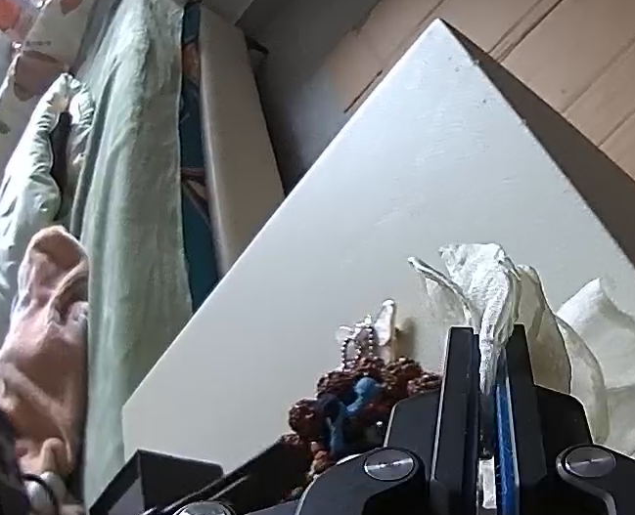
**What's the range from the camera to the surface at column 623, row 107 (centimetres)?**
Approx. 69.4cm

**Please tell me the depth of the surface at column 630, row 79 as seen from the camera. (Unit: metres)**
Approx. 0.693m

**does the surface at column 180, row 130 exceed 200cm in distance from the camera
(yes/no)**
No

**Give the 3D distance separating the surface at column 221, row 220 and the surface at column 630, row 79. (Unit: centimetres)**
Approx. 62.3cm

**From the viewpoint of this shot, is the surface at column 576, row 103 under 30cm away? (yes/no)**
No

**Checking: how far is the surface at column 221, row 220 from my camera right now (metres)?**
Approx. 0.914m

